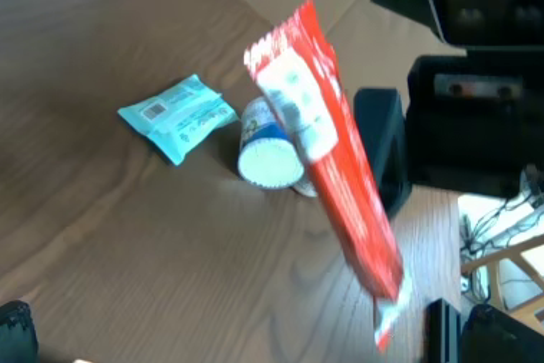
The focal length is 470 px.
In the camera's view, would moving the gripper a little to the right bring it sideways nearer to the barcode at pixel (155,108)?

no

For a viewer looking at a mirror reflection of this photo, which item sits on the right-hand side, the barcode at pixel (155,108) or the red packet at pixel (290,60)?

the barcode

If the red packet at pixel (290,60) and the barcode at pixel (155,108) swapped places, would the red packet at pixel (290,60) look smaller to the camera afterward?

yes

